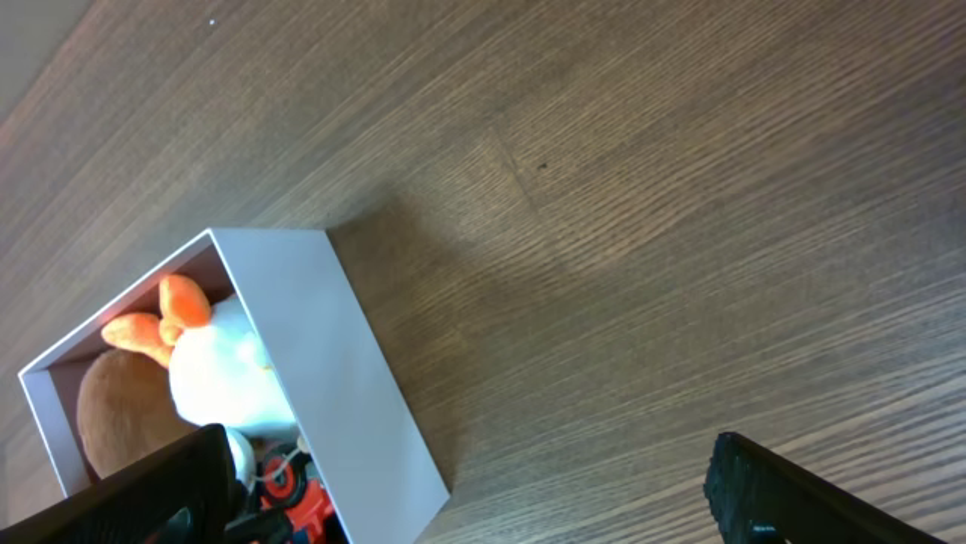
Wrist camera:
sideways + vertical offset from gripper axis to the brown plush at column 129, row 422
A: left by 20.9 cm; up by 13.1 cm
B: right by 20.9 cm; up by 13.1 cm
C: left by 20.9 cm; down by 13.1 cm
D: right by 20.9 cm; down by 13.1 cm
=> C
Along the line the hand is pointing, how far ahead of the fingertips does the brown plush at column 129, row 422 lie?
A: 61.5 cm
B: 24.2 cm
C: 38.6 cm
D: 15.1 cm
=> D
